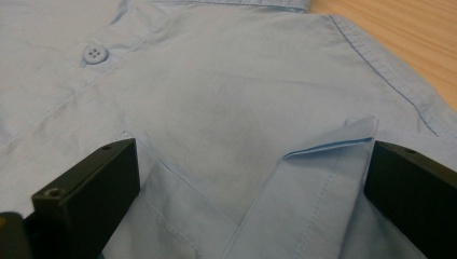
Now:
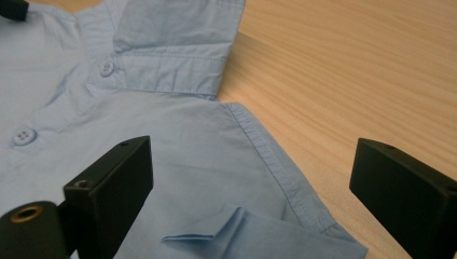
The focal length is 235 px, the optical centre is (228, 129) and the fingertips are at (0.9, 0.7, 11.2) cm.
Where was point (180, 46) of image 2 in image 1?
out of view
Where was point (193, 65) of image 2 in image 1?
out of view
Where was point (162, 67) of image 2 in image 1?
out of view
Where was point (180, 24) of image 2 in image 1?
out of view
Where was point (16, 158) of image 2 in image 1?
[91, 76]
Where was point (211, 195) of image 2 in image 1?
[328, 112]
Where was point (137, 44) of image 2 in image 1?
out of view
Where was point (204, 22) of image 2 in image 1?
out of view
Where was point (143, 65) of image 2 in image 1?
out of view
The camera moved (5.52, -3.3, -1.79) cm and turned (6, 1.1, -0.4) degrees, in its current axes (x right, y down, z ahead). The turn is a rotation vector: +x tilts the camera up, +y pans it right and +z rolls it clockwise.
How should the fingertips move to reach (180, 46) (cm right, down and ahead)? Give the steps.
Match in image 1: out of view, so can't triangulate
Depth by eye ~ 16.6 cm
Right of the camera = (x - centre x) * depth / focal length = (180 - 228) * 16.6 / 235 = -3.4 cm
Down from the camera = (y - centre y) * depth / focal length = (46 - 129) * 16.6 / 235 = -5.9 cm
Offset = (right, down, depth) - fingertips = (-3.4, -5.9, 16.6) - (0.9, 0.7, 11.2) = (-4.3, -6.6, 5.4) cm
Is that point where the fingertips would close? no
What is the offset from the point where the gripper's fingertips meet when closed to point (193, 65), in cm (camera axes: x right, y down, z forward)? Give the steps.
Match in image 1: out of view, so can't triangulate
Depth by eye ~ 16.4 cm
Right of the camera = (x - centre x) * depth / focal length = (193 - 228) * 16.4 / 235 = -2.4 cm
Down from the camera = (y - centre y) * depth / focal length = (65 - 129) * 16.4 / 235 = -4.5 cm
Offset = (right, down, depth) - fingertips = (-2.4, -4.5, 16.4) - (0.9, 0.7, 11.2) = (-3.3, -5.2, 5.2) cm
Is that point where the fingertips would close? no
